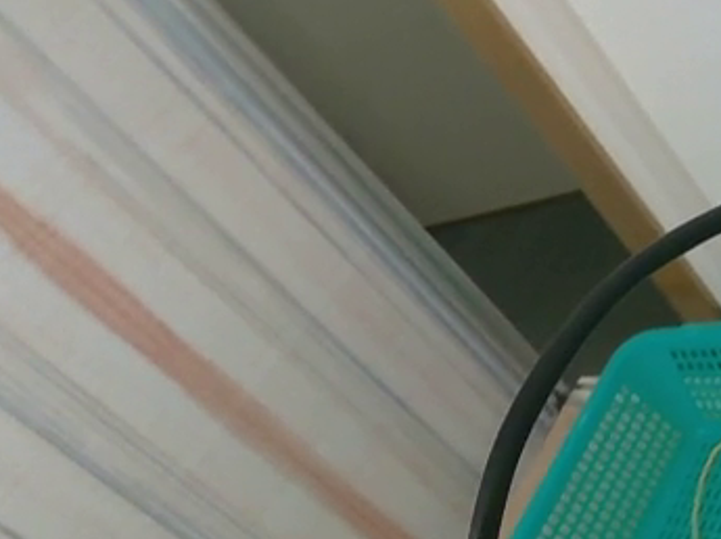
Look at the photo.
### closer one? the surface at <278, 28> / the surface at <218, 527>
The surface at <218, 527>.

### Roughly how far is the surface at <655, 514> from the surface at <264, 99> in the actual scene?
52.8 cm.

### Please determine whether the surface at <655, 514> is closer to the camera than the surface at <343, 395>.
Yep.

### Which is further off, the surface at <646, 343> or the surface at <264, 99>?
The surface at <264, 99>.

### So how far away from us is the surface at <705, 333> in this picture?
65.3 cm.

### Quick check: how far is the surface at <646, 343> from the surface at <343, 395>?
31.7 cm.

